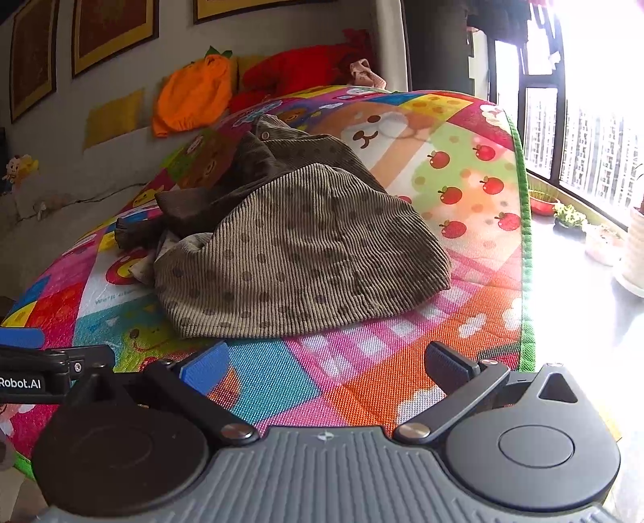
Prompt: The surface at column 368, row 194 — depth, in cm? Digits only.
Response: 31.5

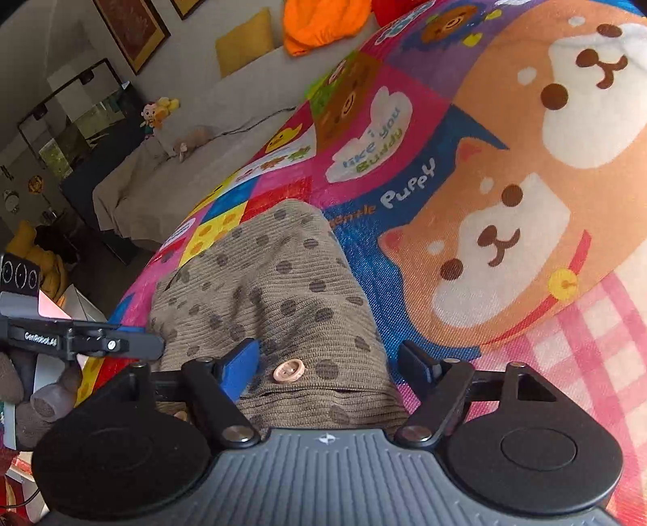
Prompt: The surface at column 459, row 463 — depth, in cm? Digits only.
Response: 4.6

